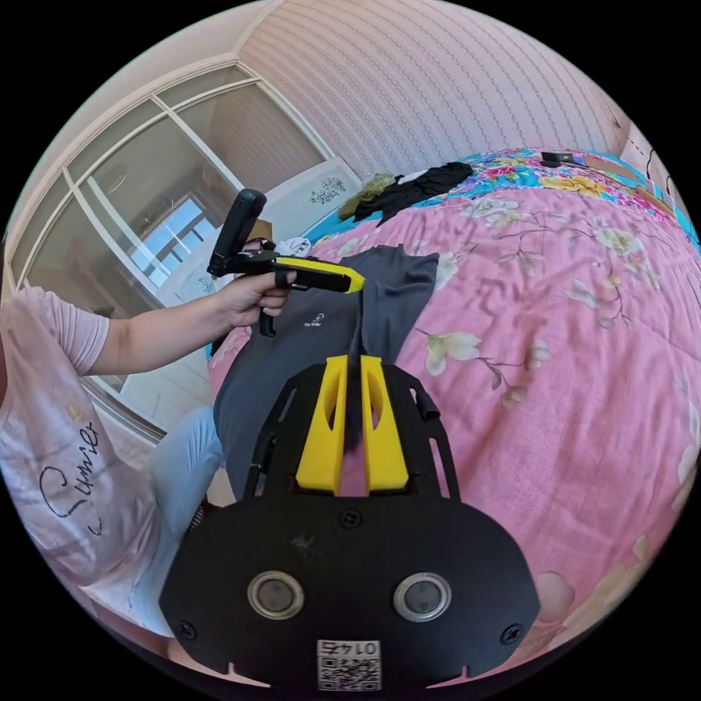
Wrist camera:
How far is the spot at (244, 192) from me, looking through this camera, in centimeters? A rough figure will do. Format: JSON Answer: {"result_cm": 16}
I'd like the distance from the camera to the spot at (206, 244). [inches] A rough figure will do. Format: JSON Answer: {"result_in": 38}
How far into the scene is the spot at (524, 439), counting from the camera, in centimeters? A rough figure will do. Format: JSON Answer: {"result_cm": 10}
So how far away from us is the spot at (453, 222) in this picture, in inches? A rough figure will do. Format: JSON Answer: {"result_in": 12}
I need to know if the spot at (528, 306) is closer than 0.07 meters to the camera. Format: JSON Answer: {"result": false}
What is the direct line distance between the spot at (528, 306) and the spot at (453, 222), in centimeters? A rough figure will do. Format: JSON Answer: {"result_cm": 26}
